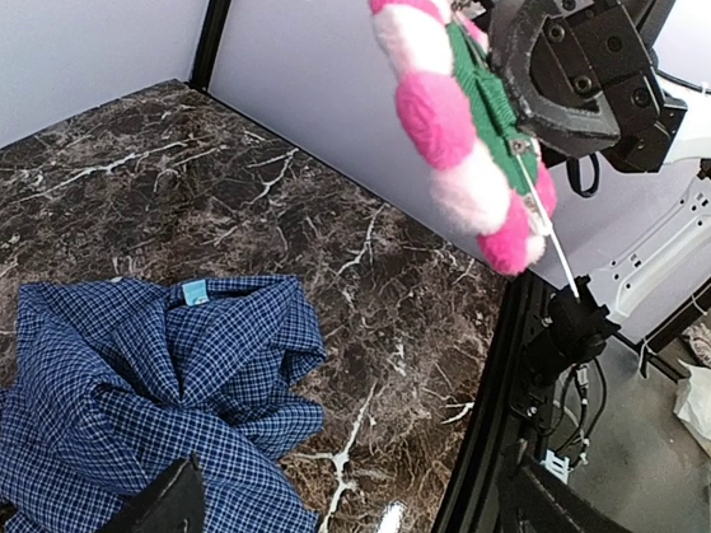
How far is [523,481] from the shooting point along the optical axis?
8.2 centimetres

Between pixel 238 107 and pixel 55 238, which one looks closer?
pixel 55 238

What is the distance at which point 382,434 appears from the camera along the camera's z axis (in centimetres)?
41.7

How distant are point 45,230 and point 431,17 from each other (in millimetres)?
496

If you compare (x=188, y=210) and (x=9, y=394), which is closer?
(x=9, y=394)

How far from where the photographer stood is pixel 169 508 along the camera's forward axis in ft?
0.252

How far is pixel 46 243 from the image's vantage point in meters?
0.399

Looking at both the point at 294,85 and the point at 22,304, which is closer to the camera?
the point at 22,304

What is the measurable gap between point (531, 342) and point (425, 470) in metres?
0.242

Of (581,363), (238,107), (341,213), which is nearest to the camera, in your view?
(581,363)

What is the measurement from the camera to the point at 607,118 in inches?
5.26

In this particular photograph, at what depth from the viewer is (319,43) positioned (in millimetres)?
664

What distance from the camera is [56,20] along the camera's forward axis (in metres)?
0.421

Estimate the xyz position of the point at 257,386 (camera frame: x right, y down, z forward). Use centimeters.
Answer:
(-8.4, 10.4, 36.3)

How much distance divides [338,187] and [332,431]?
39.8 centimetres

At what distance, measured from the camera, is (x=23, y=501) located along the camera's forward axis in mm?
205

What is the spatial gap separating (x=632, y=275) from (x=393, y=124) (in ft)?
1.445

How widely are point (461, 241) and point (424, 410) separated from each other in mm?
369

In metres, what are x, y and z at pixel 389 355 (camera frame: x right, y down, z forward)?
(0.039, 0.101, 0.491)

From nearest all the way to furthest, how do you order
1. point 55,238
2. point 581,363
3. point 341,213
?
point 55,238 → point 581,363 → point 341,213

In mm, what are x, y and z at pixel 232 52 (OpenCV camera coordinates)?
(-230, -404, 735)

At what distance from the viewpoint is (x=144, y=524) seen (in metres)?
0.065

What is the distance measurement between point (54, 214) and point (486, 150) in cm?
51.8
